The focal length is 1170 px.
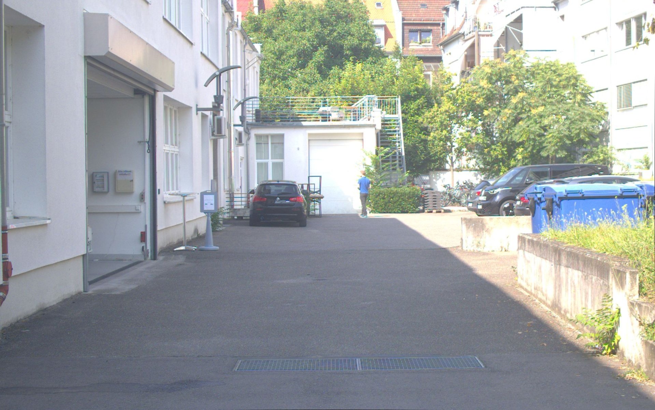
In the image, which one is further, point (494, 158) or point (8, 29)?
point (494, 158)

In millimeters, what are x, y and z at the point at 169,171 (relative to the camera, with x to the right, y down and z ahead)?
(-3046, -574, 22810)

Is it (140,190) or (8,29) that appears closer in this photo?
(8,29)

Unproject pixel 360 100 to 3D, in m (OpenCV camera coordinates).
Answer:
(1.91, -5.47, 64.15)

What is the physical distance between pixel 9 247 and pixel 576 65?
51.8 m

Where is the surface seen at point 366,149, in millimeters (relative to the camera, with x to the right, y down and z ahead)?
(1820, -2276, 52222)

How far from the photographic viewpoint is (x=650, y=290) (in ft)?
31.9

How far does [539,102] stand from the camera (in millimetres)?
56564

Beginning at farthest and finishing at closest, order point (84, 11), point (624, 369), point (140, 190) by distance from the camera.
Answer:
point (140, 190) → point (84, 11) → point (624, 369)

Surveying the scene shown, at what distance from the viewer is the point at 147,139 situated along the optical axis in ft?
72.5

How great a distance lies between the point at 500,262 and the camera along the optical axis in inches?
797

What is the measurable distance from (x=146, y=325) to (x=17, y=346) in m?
1.76

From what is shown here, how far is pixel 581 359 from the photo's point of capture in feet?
33.1

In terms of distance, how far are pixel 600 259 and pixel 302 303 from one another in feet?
14.5

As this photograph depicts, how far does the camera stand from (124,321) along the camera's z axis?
1282cm

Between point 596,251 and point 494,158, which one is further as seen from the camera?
point 494,158

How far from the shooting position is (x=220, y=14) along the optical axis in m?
34.4

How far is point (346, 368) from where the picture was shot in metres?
9.88

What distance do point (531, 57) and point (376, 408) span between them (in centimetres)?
5193

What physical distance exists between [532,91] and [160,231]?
38.1 m

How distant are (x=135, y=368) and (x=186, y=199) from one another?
1568cm

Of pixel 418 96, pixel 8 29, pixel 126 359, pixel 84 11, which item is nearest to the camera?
pixel 126 359

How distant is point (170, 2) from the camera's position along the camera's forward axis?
75.1ft
